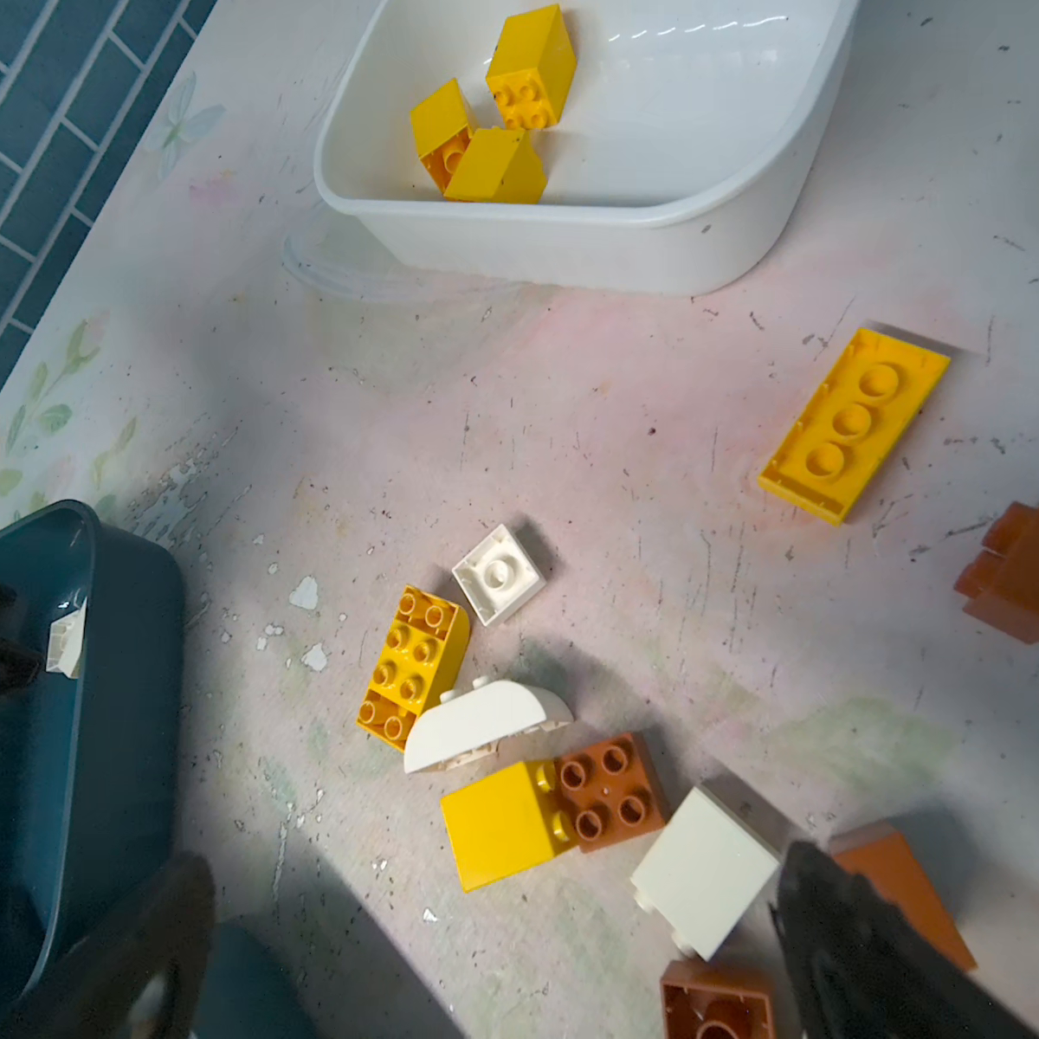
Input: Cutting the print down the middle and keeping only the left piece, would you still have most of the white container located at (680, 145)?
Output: no
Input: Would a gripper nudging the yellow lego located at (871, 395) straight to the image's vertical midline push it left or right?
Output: left
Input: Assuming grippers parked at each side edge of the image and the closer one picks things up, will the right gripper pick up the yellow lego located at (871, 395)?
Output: yes
